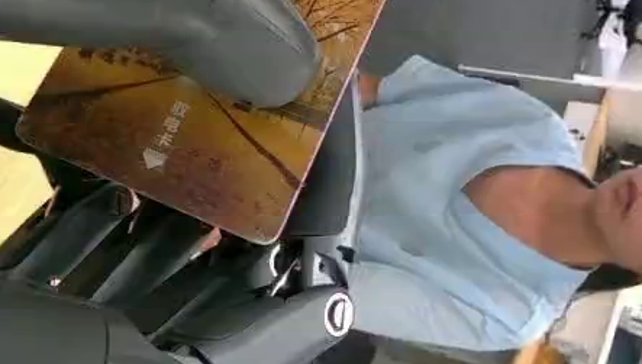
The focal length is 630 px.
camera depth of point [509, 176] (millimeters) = 874
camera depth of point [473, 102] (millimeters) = 978
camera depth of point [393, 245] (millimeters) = 878
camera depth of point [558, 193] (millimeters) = 837
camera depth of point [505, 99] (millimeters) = 971
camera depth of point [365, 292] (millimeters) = 832
